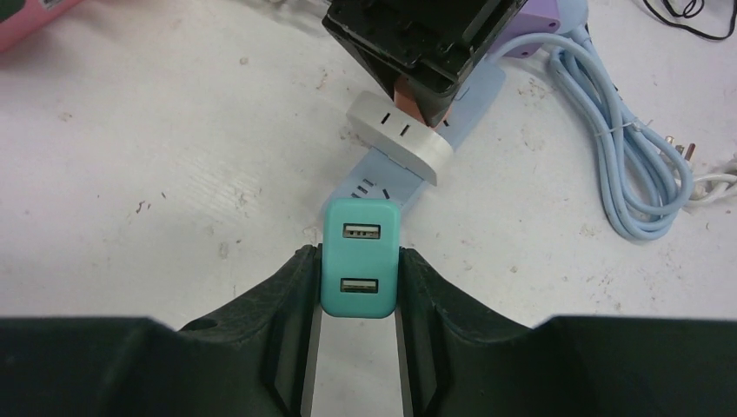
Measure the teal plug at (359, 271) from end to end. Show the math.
Real span: about 4.1 cm
Edges: (357, 317), (363, 199)
Span in the image = sqrt((363 - 357)^2 + (317 - 199)^2) = 118 px
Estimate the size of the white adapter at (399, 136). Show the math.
Real span: about 6.0 cm
Edges: (352, 105), (443, 165)
Span in the image = sqrt((443 - 352)^2 + (165 - 105)^2) = 109 px
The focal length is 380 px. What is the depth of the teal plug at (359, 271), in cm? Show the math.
Distance from the camera = focal length * real span / span in the image = 380 * 4.1 / 118 = 13.2 cm
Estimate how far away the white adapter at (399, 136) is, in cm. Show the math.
Distance from the camera = focal length * real span / span in the image = 380 * 6.0 / 109 = 20.9 cm
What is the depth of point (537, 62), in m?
0.336
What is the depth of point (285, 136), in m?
0.280
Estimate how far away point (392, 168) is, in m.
0.238
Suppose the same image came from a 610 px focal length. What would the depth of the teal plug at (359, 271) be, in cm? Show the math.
Distance from the camera = focal length * real span / span in the image = 610 * 4.1 / 118 = 21.2 cm
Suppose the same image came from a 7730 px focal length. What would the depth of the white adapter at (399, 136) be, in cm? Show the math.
Distance from the camera = focal length * real span / span in the image = 7730 * 6.0 / 109 = 425.5 cm
